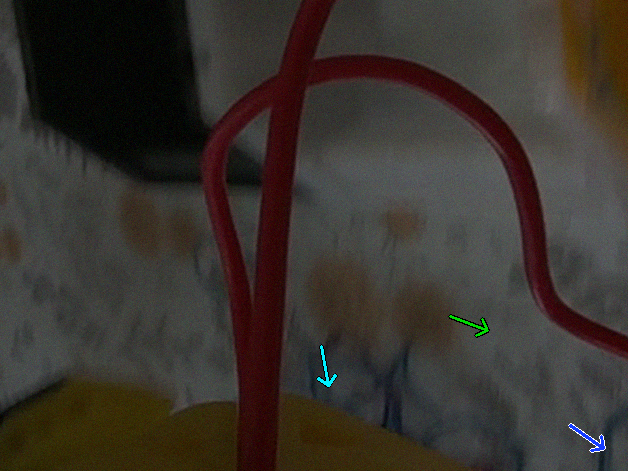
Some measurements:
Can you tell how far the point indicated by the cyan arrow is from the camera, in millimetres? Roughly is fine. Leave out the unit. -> 369
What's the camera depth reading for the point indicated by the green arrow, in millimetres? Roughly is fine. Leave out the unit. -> 302
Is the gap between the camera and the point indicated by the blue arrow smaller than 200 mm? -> no
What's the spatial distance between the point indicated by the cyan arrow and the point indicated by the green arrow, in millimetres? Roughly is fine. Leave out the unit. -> 92
